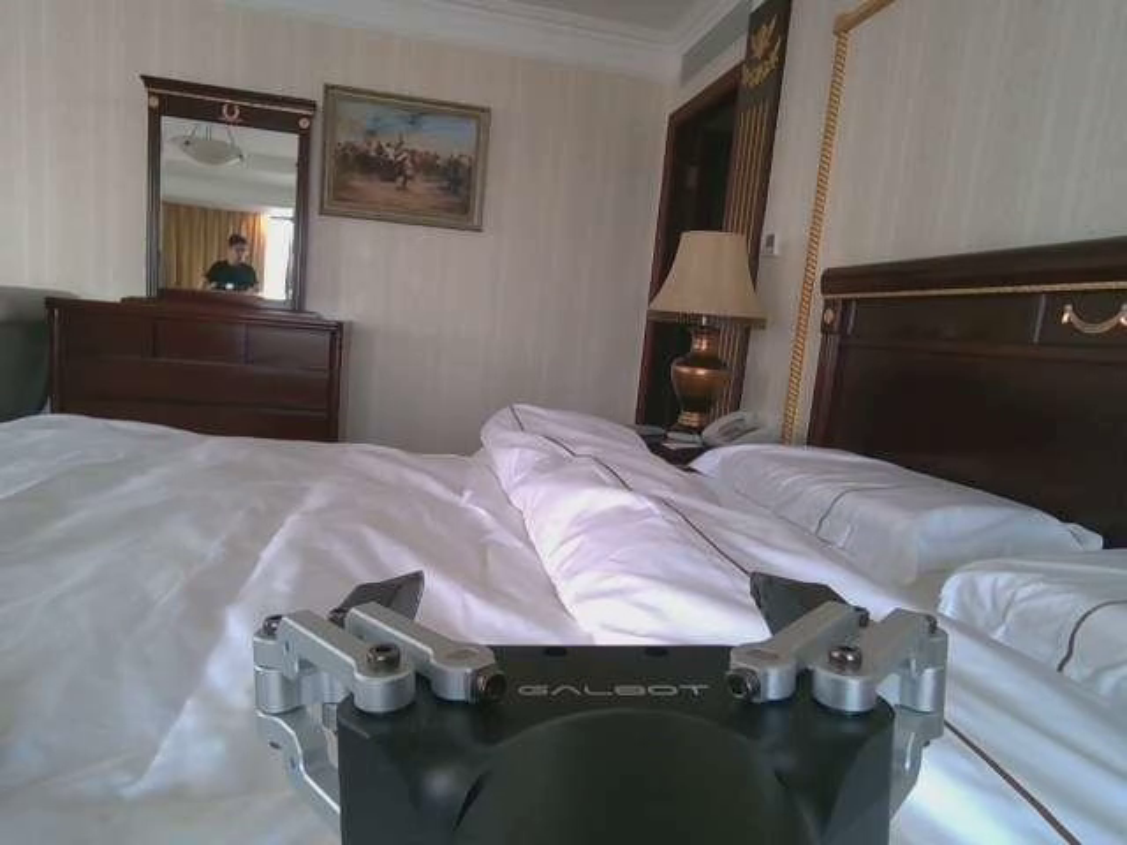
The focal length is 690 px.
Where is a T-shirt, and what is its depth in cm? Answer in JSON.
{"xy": [229, 277], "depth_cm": 329.5}
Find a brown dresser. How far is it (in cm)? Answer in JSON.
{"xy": [198, 361], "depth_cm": 290.5}
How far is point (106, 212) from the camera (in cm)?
316.5
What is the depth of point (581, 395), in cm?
377.5
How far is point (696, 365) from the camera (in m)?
2.480
